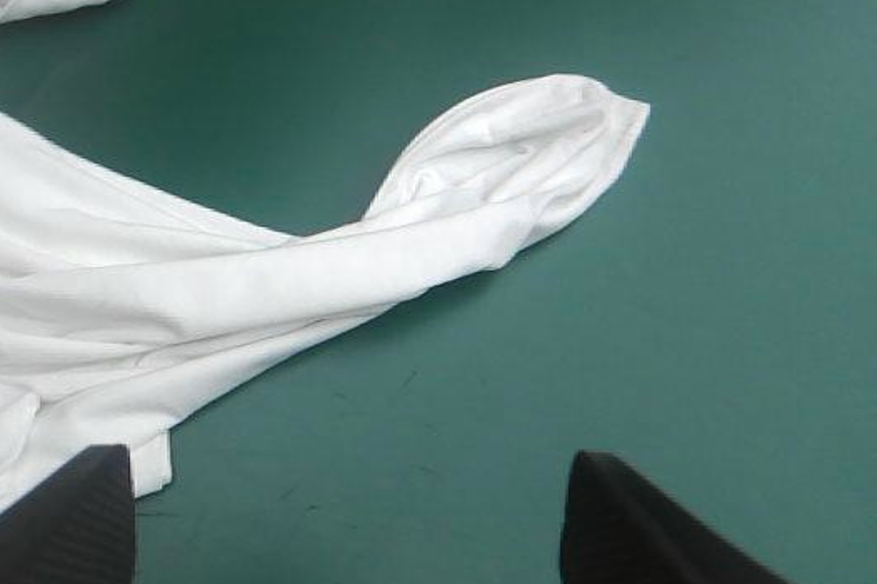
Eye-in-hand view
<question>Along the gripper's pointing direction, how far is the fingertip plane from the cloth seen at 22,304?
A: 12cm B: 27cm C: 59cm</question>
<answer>B: 27cm</answer>
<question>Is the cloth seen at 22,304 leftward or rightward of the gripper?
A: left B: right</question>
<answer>A: left</answer>
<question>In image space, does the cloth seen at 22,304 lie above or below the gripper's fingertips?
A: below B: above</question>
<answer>B: above</answer>
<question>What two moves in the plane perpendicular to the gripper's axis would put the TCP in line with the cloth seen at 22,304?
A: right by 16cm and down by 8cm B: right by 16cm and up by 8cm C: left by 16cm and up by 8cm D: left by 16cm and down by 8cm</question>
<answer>D: left by 16cm and down by 8cm</answer>
